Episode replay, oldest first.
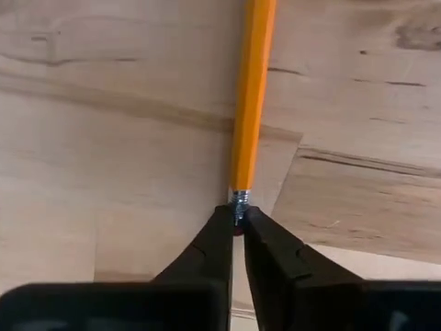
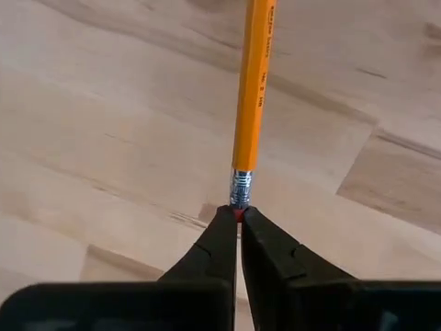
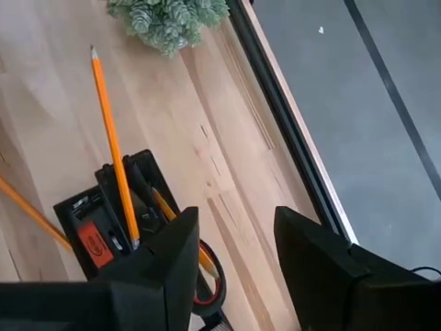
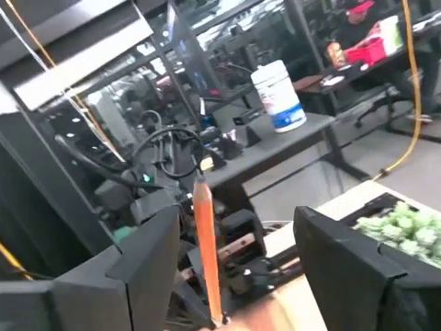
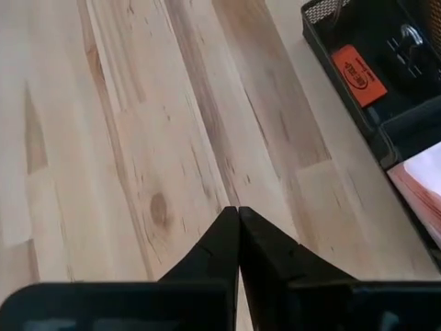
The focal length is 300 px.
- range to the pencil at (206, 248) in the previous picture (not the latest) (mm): 138
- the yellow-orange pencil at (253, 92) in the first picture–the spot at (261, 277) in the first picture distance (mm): 51
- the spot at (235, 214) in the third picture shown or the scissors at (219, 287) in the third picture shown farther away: spot at (235, 214) in the third picture shown
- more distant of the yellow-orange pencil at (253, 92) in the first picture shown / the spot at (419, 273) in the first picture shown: spot at (419, 273) in the first picture shown
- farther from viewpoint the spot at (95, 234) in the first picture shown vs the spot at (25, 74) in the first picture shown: spot at (95, 234) in the first picture shown
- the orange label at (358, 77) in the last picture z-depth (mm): 218
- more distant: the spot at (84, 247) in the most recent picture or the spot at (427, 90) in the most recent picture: spot at (84, 247) in the most recent picture
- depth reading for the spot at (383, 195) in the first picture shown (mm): 110
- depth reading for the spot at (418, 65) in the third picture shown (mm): 1681
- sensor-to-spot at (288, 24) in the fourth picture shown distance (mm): 3628
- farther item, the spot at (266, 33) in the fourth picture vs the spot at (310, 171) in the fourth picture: spot at (266, 33) in the fourth picture
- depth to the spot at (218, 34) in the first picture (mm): 82
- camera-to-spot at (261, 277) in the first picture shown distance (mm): 79
